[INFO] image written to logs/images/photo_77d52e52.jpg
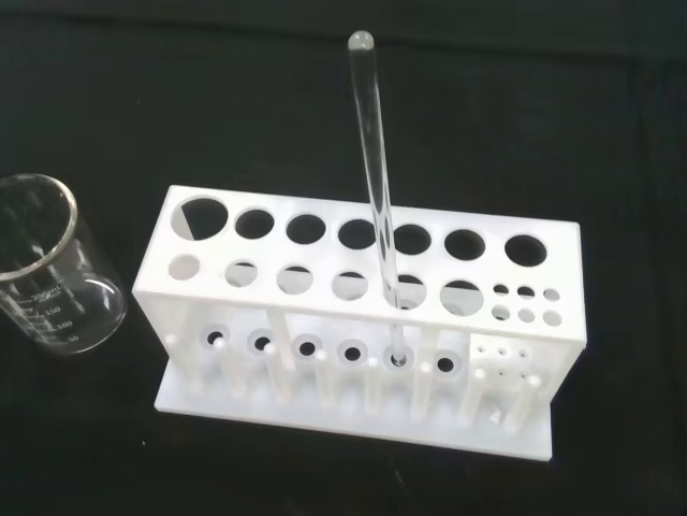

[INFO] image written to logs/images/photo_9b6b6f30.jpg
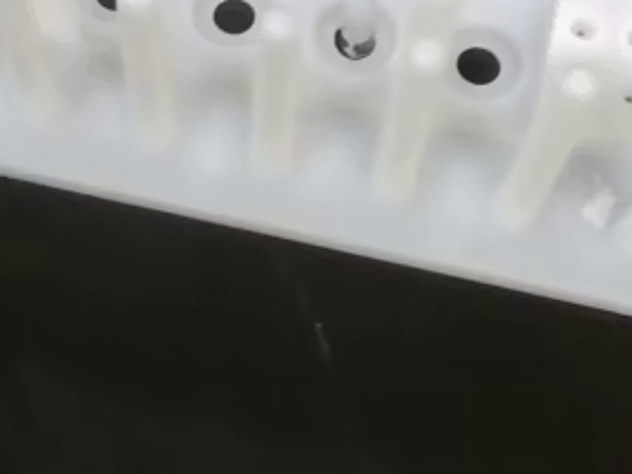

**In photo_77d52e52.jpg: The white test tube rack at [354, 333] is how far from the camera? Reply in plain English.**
The camera is 410 millimeters from the white test tube rack at [354, 333].

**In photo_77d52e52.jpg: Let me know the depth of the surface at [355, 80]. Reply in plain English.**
Roughly 204 millimeters from the viewpoint.

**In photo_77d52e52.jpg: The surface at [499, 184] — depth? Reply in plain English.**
Somewhere near 479 millimeters.

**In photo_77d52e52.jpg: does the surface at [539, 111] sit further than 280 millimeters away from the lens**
yes

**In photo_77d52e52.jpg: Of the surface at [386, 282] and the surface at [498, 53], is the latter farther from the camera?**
yes

